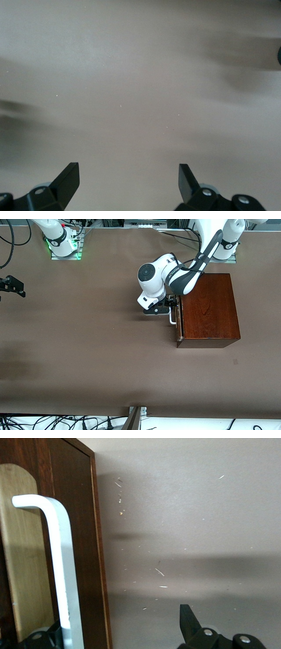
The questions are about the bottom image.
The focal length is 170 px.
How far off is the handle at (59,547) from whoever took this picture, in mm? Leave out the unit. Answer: 110
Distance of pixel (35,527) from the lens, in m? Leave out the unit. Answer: 0.129
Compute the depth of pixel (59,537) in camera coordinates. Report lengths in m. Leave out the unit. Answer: 0.110
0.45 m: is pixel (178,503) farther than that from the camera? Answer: No
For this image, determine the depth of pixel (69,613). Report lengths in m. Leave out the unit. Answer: 0.114
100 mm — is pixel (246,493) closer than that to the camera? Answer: No
